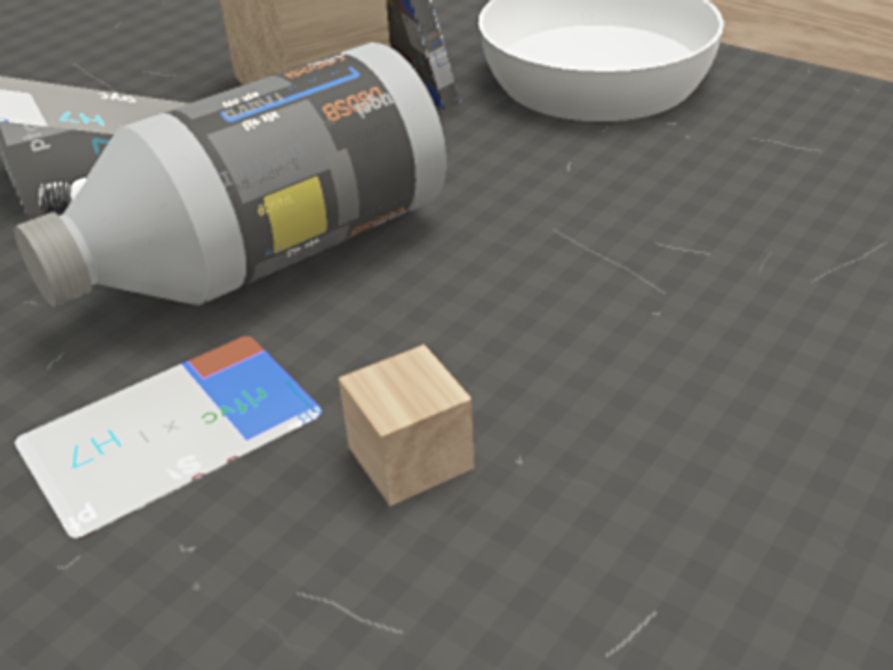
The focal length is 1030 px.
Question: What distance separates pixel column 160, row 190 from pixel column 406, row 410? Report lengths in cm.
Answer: 12.1 centimetres

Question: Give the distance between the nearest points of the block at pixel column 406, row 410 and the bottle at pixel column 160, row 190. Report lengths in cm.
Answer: 7.8 centimetres

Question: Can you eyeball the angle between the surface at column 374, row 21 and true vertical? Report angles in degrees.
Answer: 0 deg

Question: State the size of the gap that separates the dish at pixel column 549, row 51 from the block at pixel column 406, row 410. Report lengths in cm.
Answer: 20.6 centimetres

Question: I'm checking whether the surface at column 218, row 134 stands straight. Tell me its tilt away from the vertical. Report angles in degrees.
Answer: 66 deg

